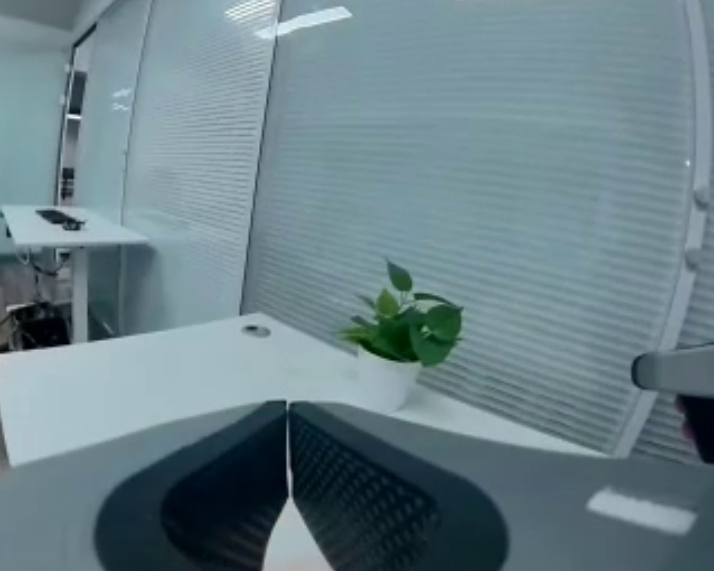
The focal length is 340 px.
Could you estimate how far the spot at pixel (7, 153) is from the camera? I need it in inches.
Around 80.4 inches.
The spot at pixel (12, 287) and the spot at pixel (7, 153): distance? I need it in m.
Around 1.432 metres.
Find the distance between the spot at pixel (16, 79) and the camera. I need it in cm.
Around 185.8 centimetres.
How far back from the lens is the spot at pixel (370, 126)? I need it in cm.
Around 79.6 centimetres.
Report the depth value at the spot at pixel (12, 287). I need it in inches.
Around 76.4 inches.
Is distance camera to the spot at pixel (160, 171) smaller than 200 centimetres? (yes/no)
Yes.
